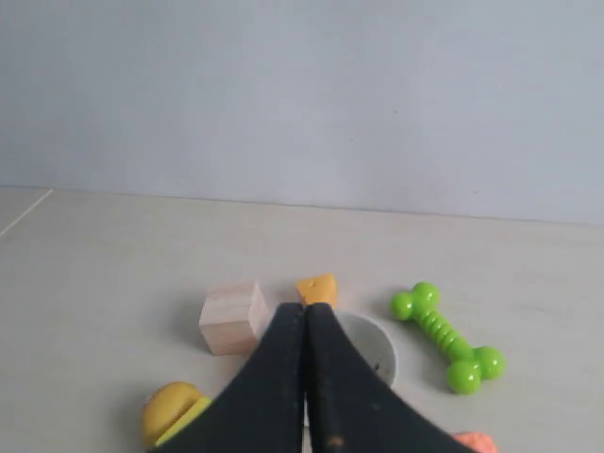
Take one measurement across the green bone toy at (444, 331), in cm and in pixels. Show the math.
Physical size ≈ 12.2 cm
Edges: (412, 290), (483, 380)
Size in pixels = √((483 - 412)² + (380 - 290)²) = 115 px
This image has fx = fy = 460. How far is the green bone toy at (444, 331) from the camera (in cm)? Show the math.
Distance from the camera = focal length · physical size / size in pixels = 460 · 12.2 / 115 = 48.8 cm
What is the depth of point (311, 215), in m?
0.745
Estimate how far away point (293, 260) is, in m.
0.675
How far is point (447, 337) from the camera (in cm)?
49.4
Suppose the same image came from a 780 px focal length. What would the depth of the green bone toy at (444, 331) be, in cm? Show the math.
Distance from the camera = focal length · physical size / size in pixels = 780 · 12.2 / 115 = 82.7 cm
